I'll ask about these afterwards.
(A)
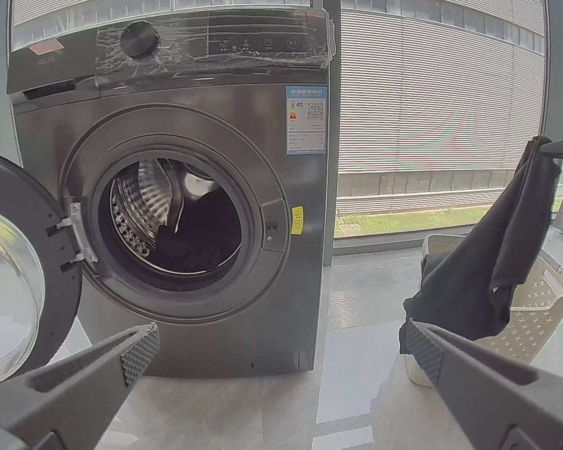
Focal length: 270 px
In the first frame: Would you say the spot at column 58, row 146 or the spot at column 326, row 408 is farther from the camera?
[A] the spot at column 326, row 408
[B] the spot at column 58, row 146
[A] the spot at column 326, row 408
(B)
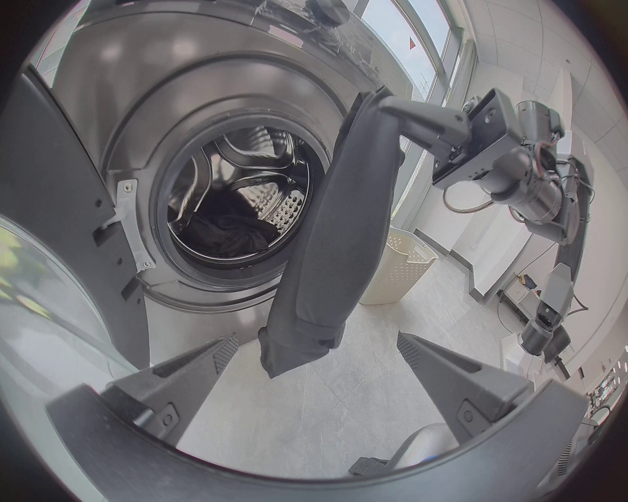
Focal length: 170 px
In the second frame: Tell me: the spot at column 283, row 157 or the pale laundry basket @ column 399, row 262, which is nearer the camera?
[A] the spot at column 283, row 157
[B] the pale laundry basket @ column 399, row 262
[A] the spot at column 283, row 157
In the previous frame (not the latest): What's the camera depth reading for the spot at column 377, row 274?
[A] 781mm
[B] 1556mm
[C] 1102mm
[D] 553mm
[C] 1102mm
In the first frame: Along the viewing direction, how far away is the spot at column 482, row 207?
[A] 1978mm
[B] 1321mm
[B] 1321mm
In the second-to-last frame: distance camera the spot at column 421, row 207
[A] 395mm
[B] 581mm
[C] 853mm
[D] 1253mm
[D] 1253mm
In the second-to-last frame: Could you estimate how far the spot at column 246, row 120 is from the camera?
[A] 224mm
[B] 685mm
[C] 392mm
[C] 392mm
